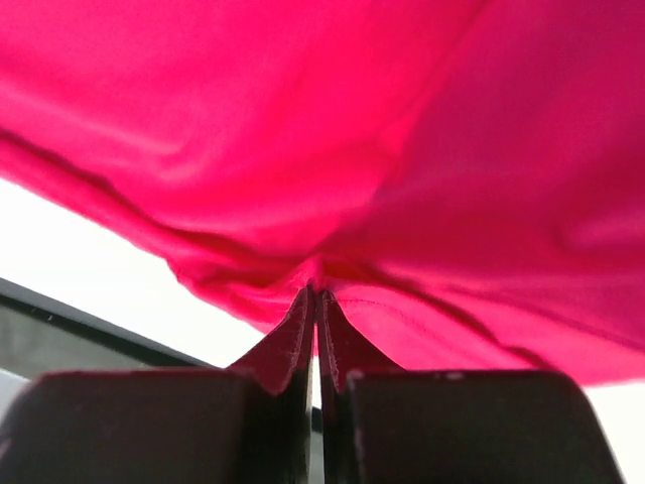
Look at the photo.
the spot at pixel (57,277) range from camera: 24 centimetres.
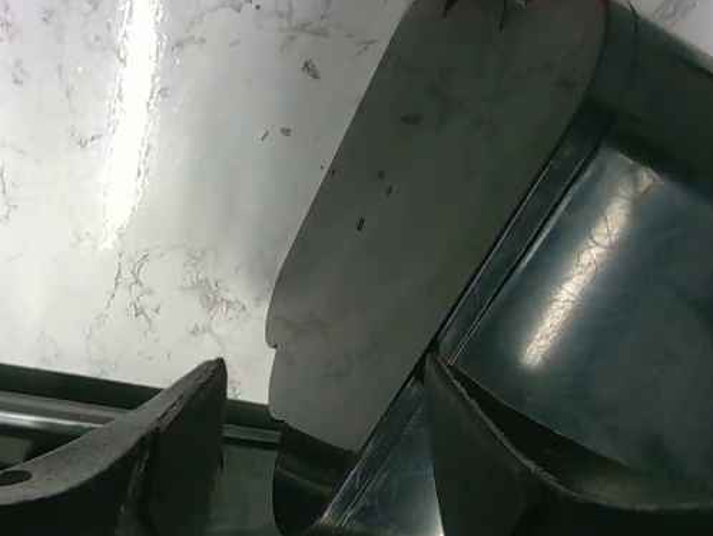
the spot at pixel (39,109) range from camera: 28 centimetres.
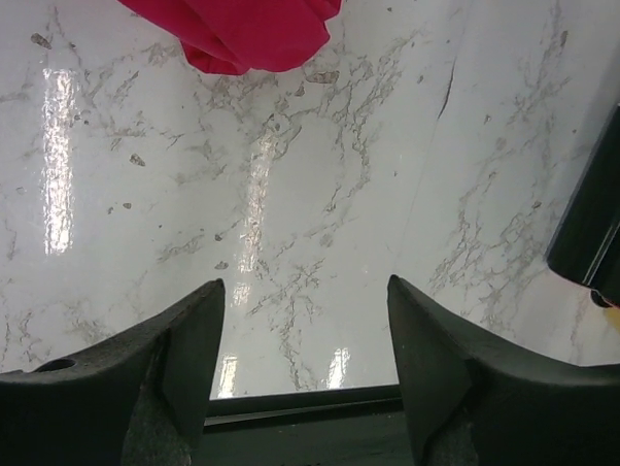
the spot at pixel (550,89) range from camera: 39 centimetres.
